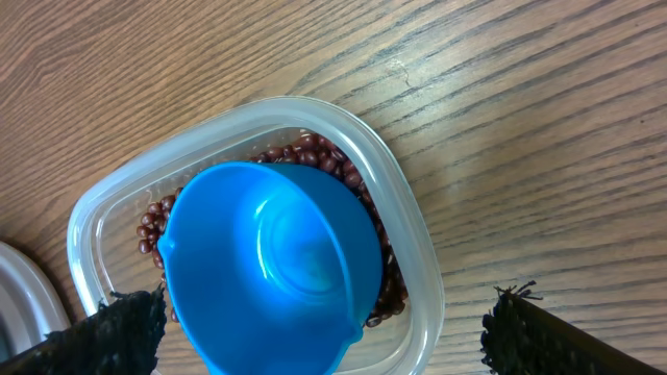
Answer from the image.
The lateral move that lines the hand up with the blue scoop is 31 mm left.
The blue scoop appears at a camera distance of 169 mm.
